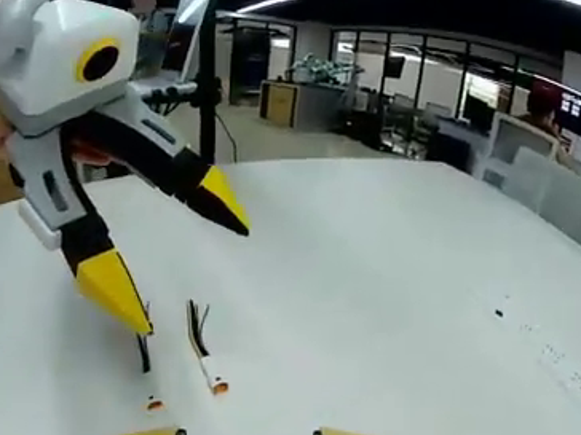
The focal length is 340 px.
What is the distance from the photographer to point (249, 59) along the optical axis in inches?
222.58

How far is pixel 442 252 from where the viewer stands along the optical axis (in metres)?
0.421

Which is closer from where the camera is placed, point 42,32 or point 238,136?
point 42,32

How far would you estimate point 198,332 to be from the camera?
0.777 feet

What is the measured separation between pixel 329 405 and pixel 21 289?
29.9cm

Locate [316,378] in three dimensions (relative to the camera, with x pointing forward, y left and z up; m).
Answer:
(0.214, -0.021, -0.110)

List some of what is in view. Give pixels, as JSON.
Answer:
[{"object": "dark cable", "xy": [144, 351]}, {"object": "white-plugged cable", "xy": [205, 349]}]

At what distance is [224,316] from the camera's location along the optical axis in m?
0.258

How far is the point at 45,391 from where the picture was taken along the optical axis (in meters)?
0.158

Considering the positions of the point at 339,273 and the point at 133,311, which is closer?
the point at 133,311

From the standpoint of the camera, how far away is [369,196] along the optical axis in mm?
569

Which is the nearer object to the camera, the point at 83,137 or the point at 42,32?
the point at 42,32

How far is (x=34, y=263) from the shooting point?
0.285 m

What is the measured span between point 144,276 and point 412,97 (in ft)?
18.786

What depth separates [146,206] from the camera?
1.421ft

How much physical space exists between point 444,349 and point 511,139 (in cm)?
213.8

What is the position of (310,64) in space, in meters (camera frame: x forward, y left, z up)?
(5.481, -0.419, 2.699)

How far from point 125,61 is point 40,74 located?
0.051 m
